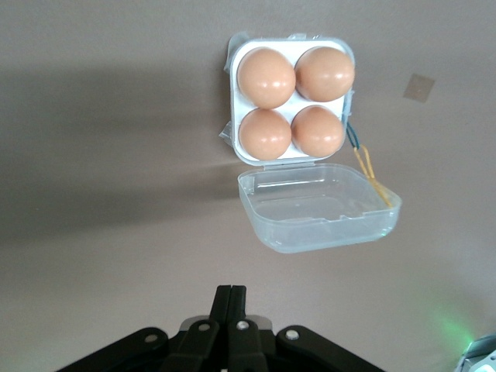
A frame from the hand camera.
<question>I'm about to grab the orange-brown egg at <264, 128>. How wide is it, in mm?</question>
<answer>Best guess: 42 mm.</answer>
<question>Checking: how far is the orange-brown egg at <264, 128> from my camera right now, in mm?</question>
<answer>Roughly 236 mm from the viewpoint.</answer>
